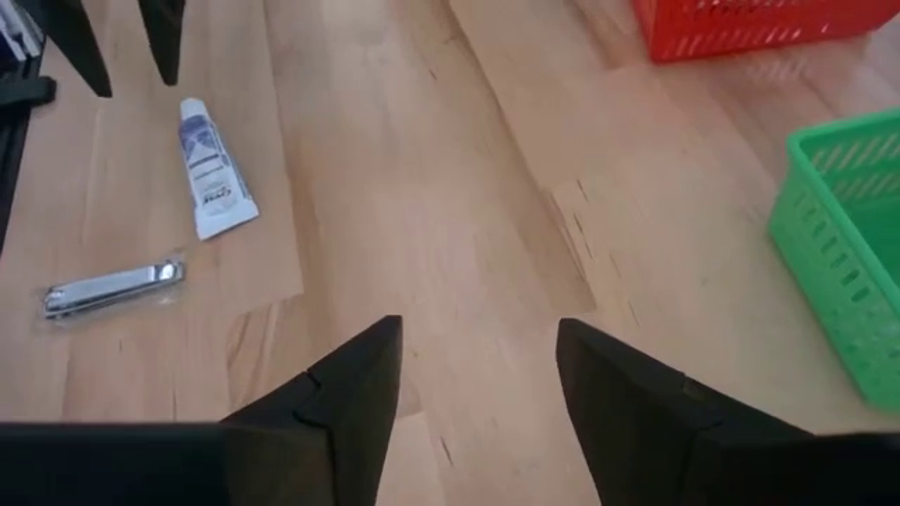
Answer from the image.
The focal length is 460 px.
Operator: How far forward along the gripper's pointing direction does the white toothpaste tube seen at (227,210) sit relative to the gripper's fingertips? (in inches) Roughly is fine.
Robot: Close to 7 inches.
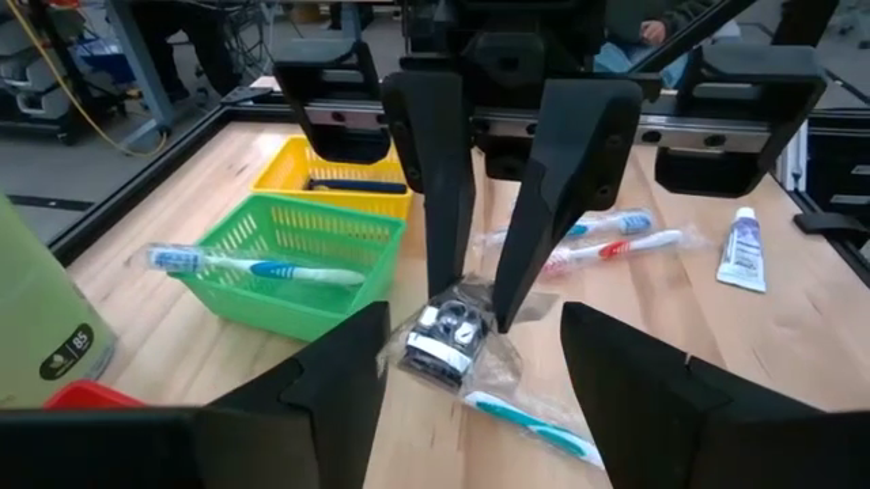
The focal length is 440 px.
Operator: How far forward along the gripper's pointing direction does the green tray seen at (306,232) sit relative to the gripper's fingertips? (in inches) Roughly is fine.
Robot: Close to 11 inches.
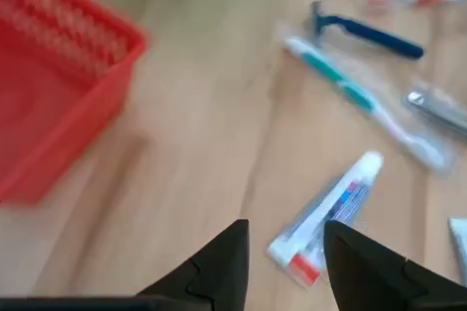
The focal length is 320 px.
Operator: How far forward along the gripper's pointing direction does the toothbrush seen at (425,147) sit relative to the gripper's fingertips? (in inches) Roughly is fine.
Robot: Close to 6 inches.
